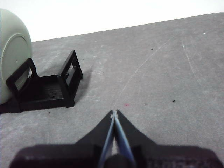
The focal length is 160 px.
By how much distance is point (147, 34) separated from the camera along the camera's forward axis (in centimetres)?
61.7

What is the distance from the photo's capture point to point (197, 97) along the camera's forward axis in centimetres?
29.9

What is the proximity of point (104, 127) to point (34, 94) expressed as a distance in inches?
13.47

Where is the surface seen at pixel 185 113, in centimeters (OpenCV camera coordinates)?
(12.0, 5.1, 27.2)

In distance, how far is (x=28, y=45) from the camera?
37.4 cm

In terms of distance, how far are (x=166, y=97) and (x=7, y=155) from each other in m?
0.297

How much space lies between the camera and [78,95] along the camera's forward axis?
0.365 meters

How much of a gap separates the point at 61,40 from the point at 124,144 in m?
0.730

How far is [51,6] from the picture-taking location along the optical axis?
704 millimetres

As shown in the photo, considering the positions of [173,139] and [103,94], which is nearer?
[173,139]

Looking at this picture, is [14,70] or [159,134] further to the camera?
[14,70]

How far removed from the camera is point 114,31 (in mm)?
719

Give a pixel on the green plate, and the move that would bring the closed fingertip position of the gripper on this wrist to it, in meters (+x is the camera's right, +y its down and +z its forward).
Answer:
[12,52], offset (-0.202, -0.087, 0.180)

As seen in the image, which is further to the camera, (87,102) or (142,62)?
(142,62)

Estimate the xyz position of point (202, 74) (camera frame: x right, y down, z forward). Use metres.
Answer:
(0.195, -0.019, 0.351)

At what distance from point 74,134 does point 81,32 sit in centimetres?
60.3

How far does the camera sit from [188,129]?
0.807 ft

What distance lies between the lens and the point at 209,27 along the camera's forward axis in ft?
1.894
